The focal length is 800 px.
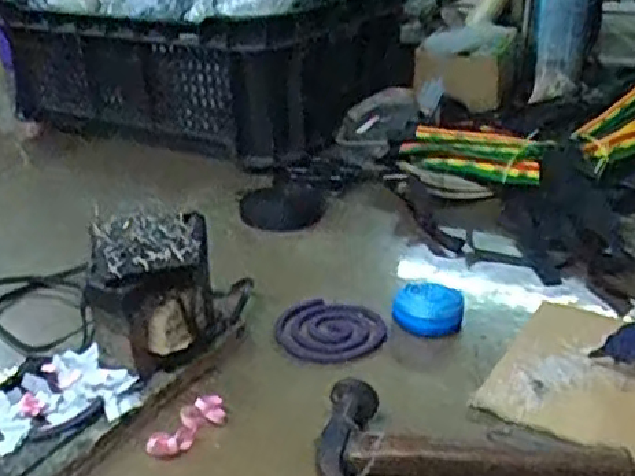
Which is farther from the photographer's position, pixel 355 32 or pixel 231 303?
pixel 355 32

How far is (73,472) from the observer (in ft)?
1.643

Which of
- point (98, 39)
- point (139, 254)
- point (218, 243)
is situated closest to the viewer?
point (139, 254)

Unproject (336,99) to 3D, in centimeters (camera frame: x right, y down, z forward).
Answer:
(2.5, -18.0, 104.2)

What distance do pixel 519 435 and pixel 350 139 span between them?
0.580 meters

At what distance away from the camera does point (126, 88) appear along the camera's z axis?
1.165m

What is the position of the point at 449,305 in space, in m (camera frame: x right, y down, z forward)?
(0.103, 0.052, 0.628)

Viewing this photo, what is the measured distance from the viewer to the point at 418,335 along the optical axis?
634mm

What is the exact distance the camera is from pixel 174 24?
41.04 inches

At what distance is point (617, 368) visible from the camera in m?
0.560

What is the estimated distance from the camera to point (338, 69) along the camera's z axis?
1.059 meters

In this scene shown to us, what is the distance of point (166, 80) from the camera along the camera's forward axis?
1105mm

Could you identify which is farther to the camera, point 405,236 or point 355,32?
point 355,32

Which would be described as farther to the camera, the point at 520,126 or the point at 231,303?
the point at 520,126

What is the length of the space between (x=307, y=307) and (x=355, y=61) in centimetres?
50.7

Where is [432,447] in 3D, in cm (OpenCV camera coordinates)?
(6.9, 12.6, 48.4)

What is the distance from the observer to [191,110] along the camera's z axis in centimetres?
109.5

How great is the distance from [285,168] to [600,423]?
1.893 ft

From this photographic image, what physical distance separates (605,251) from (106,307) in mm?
446

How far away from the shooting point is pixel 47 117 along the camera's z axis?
1.303 meters

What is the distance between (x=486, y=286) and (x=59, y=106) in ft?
2.677

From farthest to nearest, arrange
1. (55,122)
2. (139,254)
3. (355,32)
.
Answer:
(55,122) → (355,32) → (139,254)

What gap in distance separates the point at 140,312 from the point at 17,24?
2.933ft
